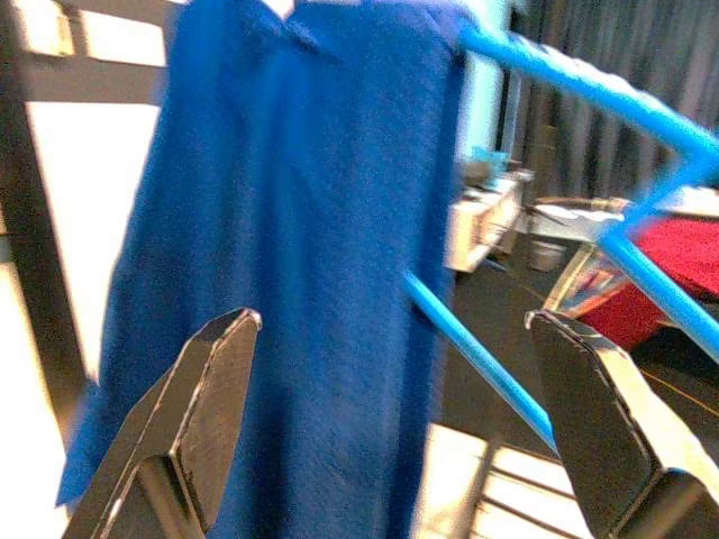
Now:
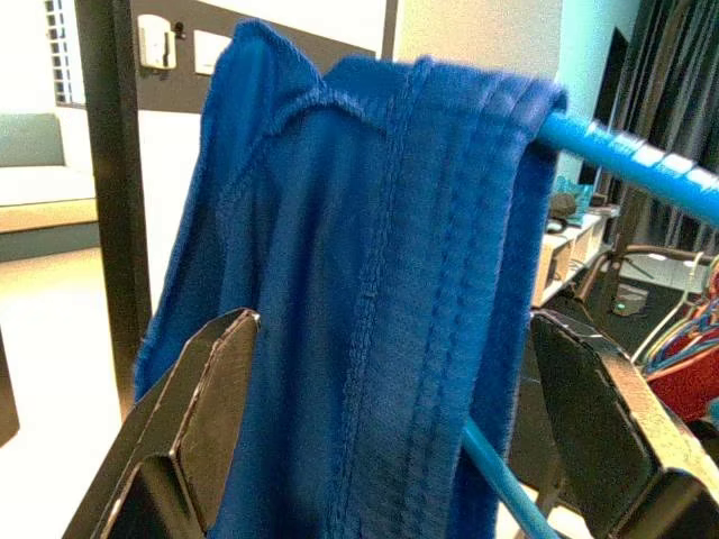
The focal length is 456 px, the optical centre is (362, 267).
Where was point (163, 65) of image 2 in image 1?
[58, 52]
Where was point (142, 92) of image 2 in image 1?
[38, 84]
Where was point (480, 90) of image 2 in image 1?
[408, 21]
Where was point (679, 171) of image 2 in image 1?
[576, 76]
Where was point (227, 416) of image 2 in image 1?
on the gripper
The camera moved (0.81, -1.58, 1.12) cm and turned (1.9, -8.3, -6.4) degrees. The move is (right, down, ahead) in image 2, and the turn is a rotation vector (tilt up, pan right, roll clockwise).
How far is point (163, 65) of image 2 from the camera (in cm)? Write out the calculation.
Match in image 1: (58, 52)
Lens distortion: small
Corrected for the turn = (58, 52) rotated by (-1.9, 8.3, 6.4) degrees = (171, 59)
Shift in x = 171 - 163 = 8 px, too small to triangulate
Depth by eye ~ 80.6 cm
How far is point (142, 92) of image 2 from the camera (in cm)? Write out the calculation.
Match in image 1: (38, 84)
Lens distortion: small
Corrected for the turn = (38, 84) rotated by (-1.9, 8.3, 6.4) degrees = (151, 87)
Shift in x = 151 - 142 = 9 px, too small to triangulate
Depth by eye ~ 79.9 cm
